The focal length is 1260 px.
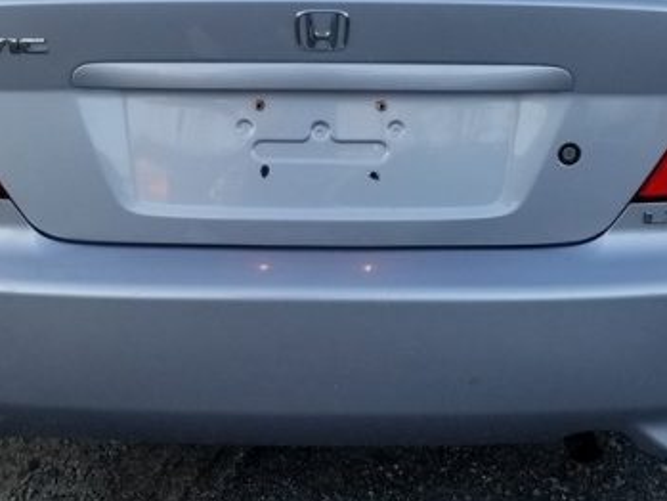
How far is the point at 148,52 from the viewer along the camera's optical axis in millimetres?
2028

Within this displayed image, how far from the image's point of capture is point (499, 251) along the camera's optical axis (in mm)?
2132

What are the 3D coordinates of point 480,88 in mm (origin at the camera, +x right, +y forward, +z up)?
(241, 2053, 265)

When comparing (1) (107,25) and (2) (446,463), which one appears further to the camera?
(2) (446,463)

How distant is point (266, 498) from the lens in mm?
2717

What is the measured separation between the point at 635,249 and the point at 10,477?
146 cm

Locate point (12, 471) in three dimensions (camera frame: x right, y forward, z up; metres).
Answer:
(-0.71, 2.80, -0.49)

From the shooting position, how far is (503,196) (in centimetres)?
211

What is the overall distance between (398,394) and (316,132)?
1.51 feet

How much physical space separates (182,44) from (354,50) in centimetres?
28

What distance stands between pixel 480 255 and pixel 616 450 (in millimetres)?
1017

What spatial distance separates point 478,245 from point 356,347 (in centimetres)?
27

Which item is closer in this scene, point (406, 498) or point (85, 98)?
point (85, 98)

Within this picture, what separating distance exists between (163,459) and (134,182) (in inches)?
37.6

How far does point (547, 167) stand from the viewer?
2.11 meters

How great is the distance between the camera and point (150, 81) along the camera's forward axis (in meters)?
2.04

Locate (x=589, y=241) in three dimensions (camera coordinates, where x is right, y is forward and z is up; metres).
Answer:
(0.43, 2.15, 0.02)

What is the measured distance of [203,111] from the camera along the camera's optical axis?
2063 mm

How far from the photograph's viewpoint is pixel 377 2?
6.66 ft

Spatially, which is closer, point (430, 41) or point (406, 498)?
point (430, 41)

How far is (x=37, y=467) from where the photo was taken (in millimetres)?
2819
